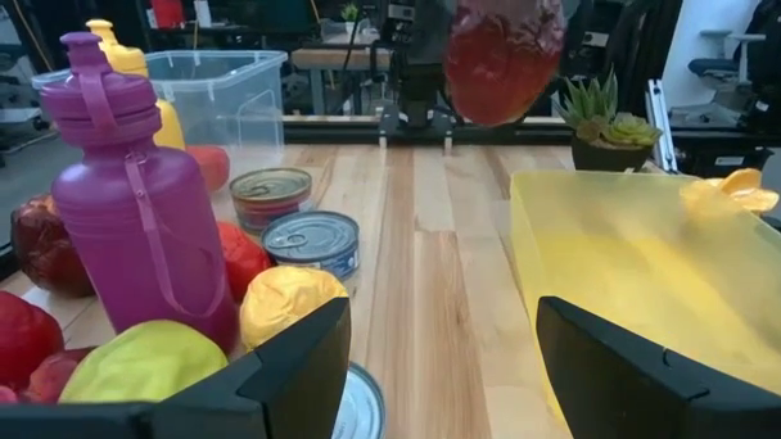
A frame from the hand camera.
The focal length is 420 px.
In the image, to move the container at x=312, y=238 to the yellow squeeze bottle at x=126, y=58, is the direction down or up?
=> up
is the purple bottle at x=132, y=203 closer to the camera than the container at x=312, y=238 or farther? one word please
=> closer
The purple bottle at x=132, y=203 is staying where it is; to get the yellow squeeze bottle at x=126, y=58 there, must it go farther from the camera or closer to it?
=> closer
